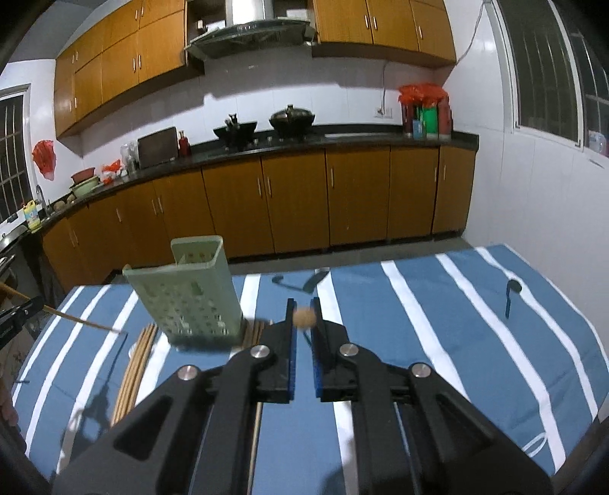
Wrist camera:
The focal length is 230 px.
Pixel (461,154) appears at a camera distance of 1295 mm.
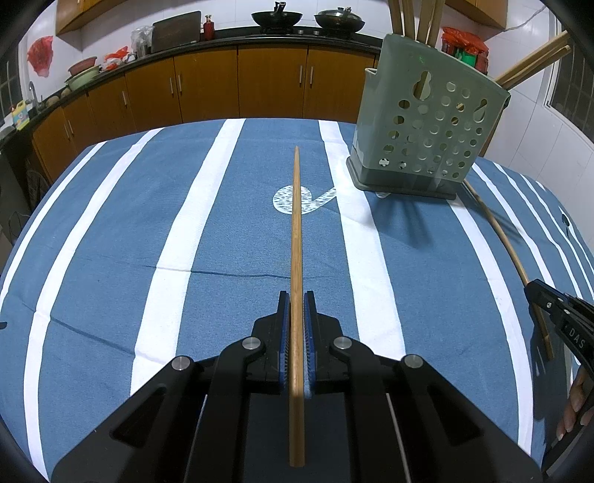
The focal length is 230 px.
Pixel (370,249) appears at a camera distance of 160 mm.
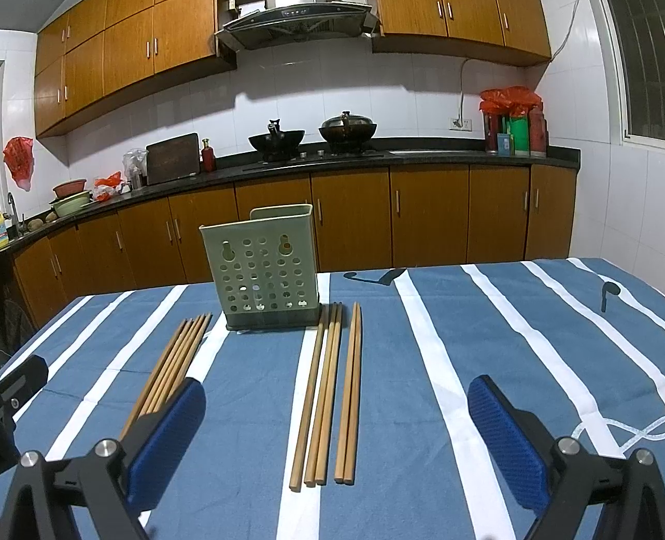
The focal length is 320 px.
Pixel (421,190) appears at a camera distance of 1506 mm.
